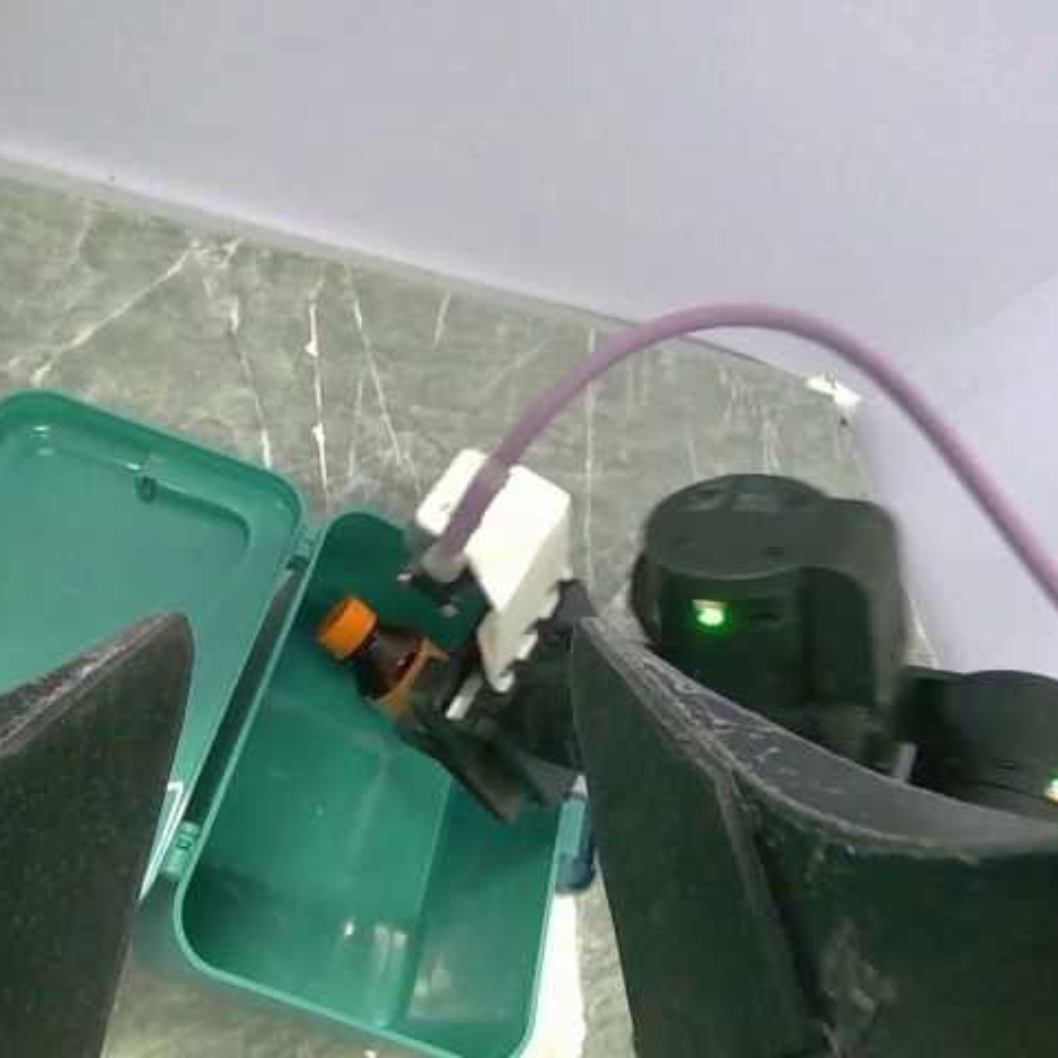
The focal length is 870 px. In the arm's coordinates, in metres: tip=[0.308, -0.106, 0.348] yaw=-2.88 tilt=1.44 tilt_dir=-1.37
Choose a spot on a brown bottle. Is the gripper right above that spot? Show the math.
Brown bottle: at (382, 655)
Where the gripper would land: (103, 903)
Offset right in the picture ≈ 0.095 m
Offset up in the picture ≈ 0.108 m
Picture right, in the arm's axes = (cos(yaw), sin(yaw)) = (cos(-2.88), sin(-2.88)) = (-0.966, -0.259)
Picture up, in the arm's axes = (-sin(yaw), cos(yaw)) = (0.259, -0.966)
Move = offset right · picture right + offset up · picture up = 0.095 · (-0.966, -0.259) + 0.108 · (0.259, -0.966) = (-0.064, -0.129) m
Goal = tip + move = (0.308, -0.106) + (-0.064, -0.129) = (0.244, -0.235) m
Length of the move = √((-0.064)² + (-0.129)²) = 0.144 m
Lined up (within 0.02 m)? 0.144 ≥ 0.02, so no
